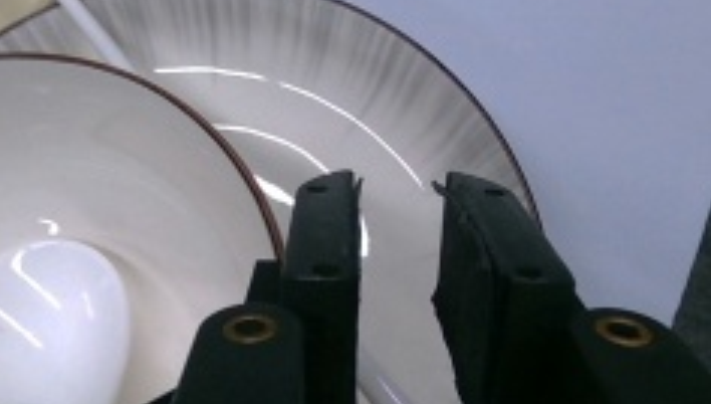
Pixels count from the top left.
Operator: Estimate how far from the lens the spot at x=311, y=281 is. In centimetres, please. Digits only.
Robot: 8.1
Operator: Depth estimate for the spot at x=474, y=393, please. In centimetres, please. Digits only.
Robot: 8.8
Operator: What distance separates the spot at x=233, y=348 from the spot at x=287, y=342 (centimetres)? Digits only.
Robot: 0.6
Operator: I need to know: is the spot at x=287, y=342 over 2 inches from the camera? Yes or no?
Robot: yes
